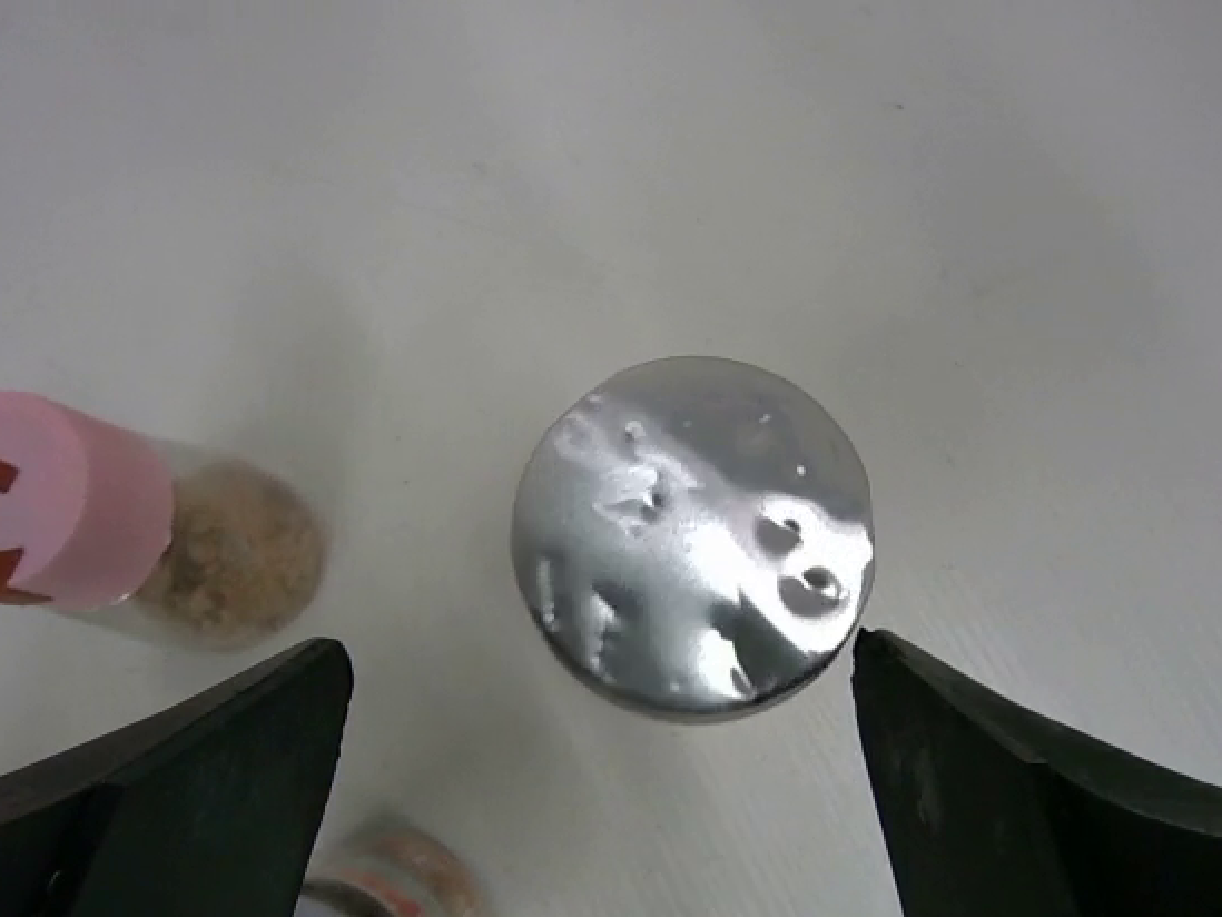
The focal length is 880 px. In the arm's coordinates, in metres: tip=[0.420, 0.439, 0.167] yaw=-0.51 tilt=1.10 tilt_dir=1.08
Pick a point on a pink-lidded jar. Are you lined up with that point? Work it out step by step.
Pink-lidded jar: pixel (50, 506)
Where the gripper would land, going straight down: (599, 654)
Offset right in the picture ≈ -0.122 m
Offset up in the picture ≈ 0.035 m
Picture right, in the arm's axes = (cos(yaw), sin(yaw)) = (cos(-0.51), sin(-0.51)) = (0.873, -0.488)
Picture up, in the arm's axes = (-sin(yaw), cos(yaw)) = (0.488, 0.873)
Move = offset right × picture right + offset up × picture up = -0.122 × (0.873, -0.488) + 0.035 × (0.488, 0.873) = (-0.089, 0.090) m
Target = tip + move = (0.420, 0.439) + (-0.089, 0.090) = (0.331, 0.529) m
Distance to move = √((-0.089)² + 0.090²) = 0.127 m
Lined up (within 0.02 m)? 0.127 ≥ 0.02, so no
